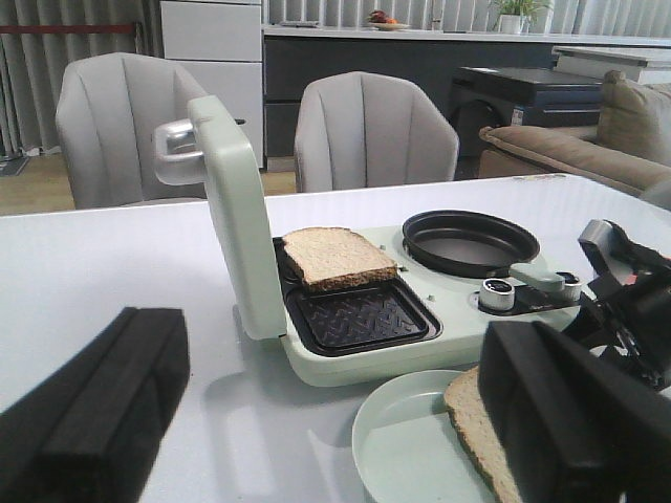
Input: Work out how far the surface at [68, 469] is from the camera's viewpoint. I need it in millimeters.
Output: Approximately 69mm.
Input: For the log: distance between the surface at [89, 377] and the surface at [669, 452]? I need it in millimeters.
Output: approx 84mm
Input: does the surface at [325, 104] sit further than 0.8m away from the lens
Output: Yes
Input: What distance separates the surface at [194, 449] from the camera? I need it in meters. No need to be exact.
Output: That's 0.41m.
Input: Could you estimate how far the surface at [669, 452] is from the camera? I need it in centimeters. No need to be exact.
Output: 7cm, roughly.
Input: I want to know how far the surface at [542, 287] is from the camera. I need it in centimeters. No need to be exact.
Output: Close to 50cm.
